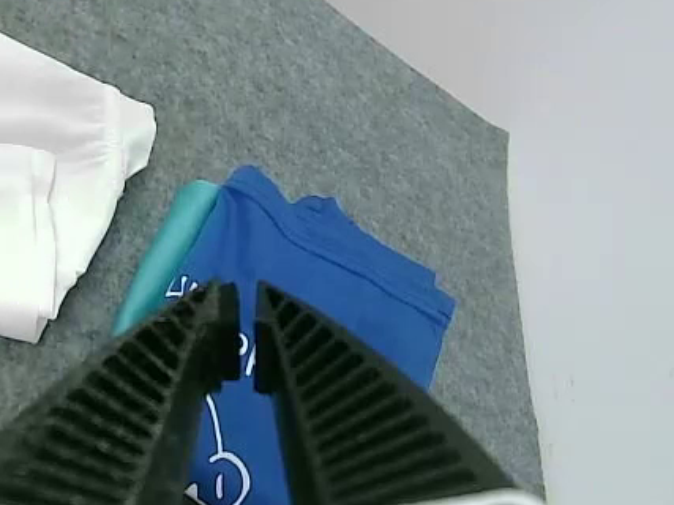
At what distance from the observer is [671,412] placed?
1.784 ft

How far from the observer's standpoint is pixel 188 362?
11.2 centimetres

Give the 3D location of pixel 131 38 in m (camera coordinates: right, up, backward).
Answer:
(-0.123, 0.129, -0.417)

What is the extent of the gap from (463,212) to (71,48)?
365 millimetres

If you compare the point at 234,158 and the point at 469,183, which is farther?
the point at 469,183

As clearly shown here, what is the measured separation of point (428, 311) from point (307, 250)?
0.083 metres

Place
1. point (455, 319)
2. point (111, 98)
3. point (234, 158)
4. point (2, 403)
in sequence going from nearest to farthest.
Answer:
point (2, 403) < point (111, 98) < point (234, 158) < point (455, 319)

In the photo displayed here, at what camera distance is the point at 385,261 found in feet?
1.421

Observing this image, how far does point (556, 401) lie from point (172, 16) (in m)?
0.422

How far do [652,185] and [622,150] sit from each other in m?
0.048

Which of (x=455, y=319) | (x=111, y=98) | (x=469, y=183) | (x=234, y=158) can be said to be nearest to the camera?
(x=111, y=98)

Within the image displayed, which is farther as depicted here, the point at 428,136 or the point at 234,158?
the point at 428,136

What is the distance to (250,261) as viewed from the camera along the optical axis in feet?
1.253

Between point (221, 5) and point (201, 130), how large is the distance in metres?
0.113

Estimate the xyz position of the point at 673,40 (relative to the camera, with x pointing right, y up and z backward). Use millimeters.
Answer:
(299, 190, -652)

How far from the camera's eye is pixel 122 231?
1.210 feet

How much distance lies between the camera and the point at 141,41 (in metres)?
0.422

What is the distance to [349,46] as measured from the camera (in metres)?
0.591

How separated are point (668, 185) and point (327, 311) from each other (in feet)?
1.160

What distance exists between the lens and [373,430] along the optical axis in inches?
3.79

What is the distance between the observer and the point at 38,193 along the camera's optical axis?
334mm

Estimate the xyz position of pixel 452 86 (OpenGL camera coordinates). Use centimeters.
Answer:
(13.7, 19.8, -85.1)

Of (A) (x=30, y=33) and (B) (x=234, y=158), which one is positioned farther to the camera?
(B) (x=234, y=158)
